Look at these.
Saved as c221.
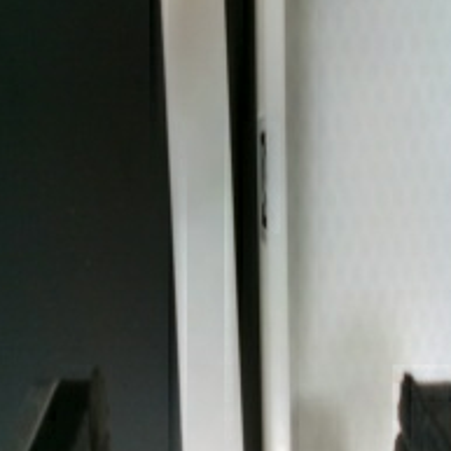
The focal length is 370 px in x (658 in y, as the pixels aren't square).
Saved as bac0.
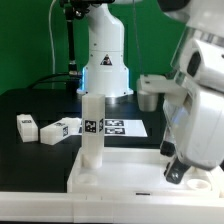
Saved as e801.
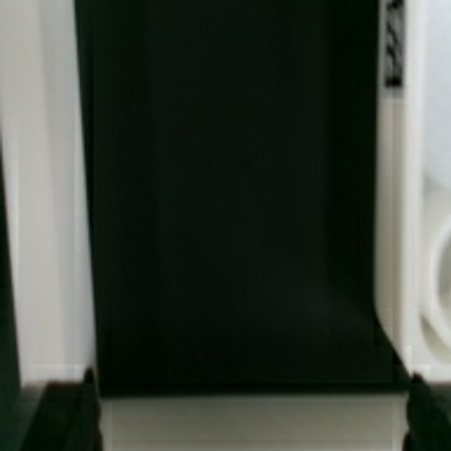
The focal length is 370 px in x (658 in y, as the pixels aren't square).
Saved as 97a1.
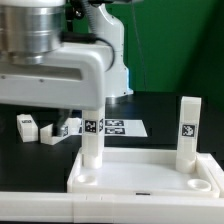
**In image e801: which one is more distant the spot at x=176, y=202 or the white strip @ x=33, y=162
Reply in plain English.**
Farther: the spot at x=176, y=202

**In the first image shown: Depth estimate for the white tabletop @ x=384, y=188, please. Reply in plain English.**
Around 5.9 in.

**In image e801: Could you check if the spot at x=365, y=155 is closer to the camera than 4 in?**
No

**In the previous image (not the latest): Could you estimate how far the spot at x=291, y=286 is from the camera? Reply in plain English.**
Somewhere near 7.0 in.

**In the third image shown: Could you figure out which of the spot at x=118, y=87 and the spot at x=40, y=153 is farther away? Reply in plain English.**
That's the spot at x=118, y=87.

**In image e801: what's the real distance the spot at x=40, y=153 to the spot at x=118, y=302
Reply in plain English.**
~2.2 in

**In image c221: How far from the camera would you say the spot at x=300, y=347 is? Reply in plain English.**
It's roughly 6.0 in from the lens.

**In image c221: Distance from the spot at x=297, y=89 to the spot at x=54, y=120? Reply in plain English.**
It comes to 3.9 in.

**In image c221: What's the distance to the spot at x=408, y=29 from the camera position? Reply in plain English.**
Somewhere near 5.8 in.

